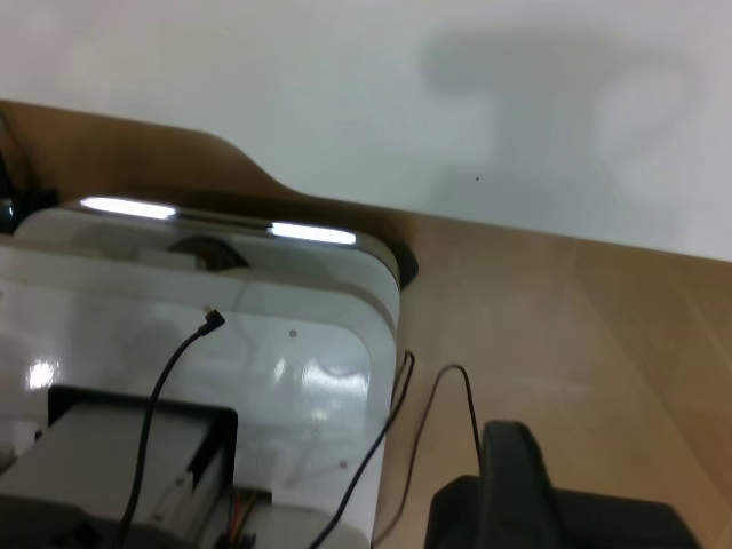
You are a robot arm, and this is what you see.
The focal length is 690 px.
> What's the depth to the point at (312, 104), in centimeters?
38 cm
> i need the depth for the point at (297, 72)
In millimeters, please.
373 mm
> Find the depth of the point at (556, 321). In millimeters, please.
605 mm
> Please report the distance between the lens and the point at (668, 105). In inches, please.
14 in
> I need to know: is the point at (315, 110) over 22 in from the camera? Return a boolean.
false
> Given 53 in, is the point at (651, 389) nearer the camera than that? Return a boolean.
true
